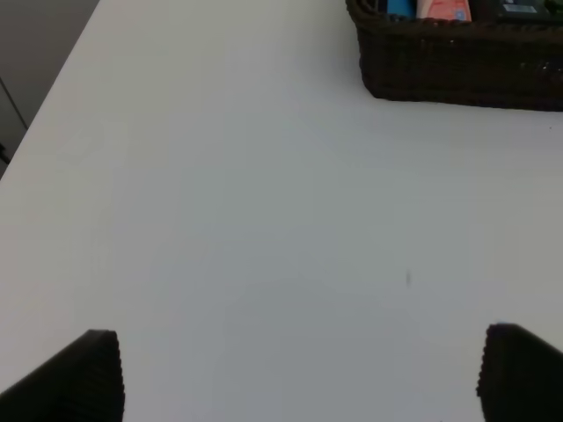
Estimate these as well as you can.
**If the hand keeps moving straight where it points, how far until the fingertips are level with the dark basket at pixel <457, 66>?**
37.4 centimeters

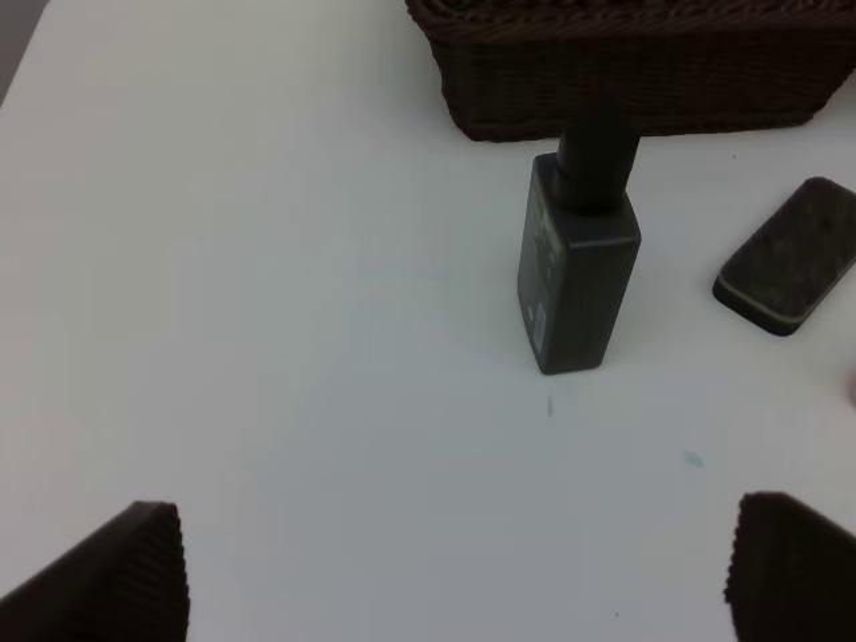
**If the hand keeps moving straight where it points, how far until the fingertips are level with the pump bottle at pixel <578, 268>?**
22.4 centimeters

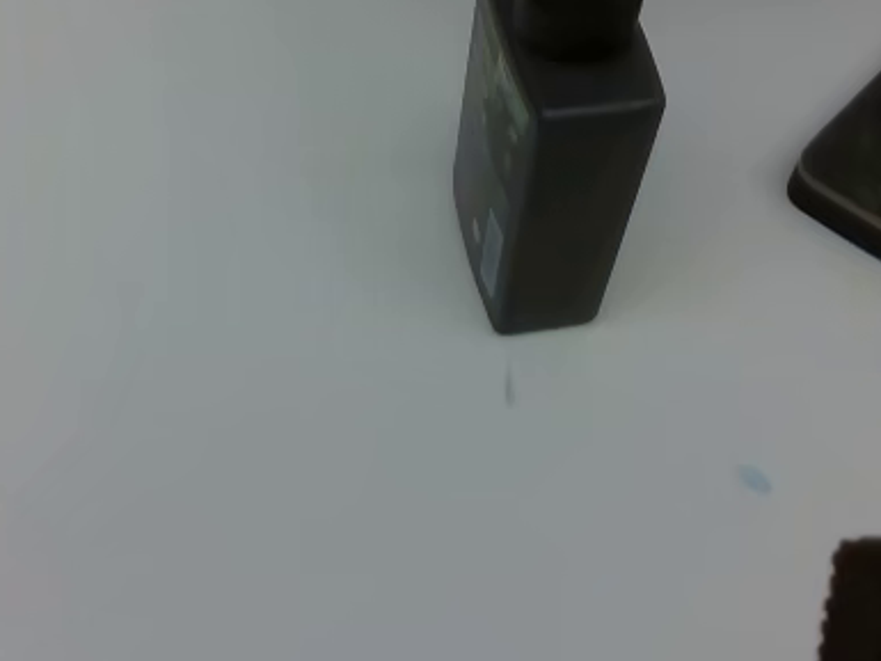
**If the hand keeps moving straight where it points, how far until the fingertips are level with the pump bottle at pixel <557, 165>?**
22.7 centimeters

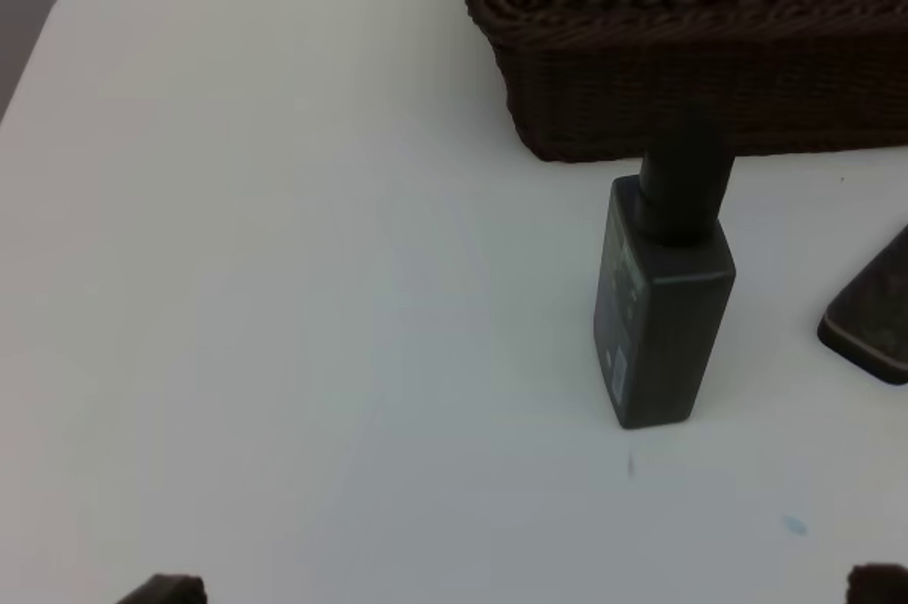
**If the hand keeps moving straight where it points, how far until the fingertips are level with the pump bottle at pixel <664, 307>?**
22.4 centimeters

